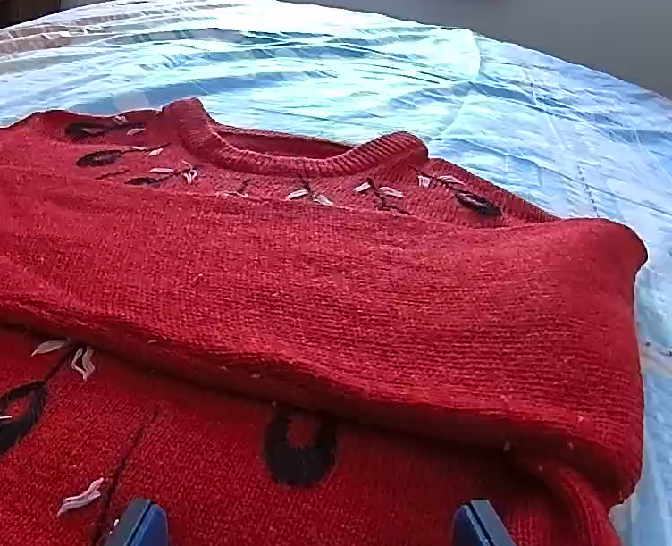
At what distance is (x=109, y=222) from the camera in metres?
0.210

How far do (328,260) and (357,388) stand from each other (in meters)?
0.071

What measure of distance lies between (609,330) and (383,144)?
0.622 ft

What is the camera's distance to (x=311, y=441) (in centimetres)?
13.5

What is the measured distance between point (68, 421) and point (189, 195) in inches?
5.23

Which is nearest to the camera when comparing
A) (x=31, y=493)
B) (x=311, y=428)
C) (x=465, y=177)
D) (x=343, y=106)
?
(x=31, y=493)

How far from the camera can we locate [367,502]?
0.399 feet

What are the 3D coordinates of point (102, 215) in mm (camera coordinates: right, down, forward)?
(-96, -26, 214)

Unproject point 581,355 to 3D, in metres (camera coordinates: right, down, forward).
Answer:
(0.074, 0.022, 0.152)

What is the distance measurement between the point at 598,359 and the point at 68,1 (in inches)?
105.95

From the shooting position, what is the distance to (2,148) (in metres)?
0.281

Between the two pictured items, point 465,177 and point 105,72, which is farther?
point 105,72

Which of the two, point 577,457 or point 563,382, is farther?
point 563,382

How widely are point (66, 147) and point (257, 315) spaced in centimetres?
21.6

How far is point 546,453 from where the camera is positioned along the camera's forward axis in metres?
0.126

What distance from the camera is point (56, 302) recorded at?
0.527ft

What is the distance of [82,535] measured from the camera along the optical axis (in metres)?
0.103

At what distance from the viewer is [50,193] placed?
0.229 meters

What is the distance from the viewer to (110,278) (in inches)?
6.88

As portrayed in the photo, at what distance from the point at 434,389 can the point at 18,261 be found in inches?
6.03

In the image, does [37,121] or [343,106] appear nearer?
[37,121]

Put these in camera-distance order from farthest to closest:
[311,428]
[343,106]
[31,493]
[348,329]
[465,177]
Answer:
[343,106], [465,177], [348,329], [311,428], [31,493]

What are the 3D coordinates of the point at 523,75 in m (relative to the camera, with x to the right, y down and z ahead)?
(0.278, -0.303, 0.753)
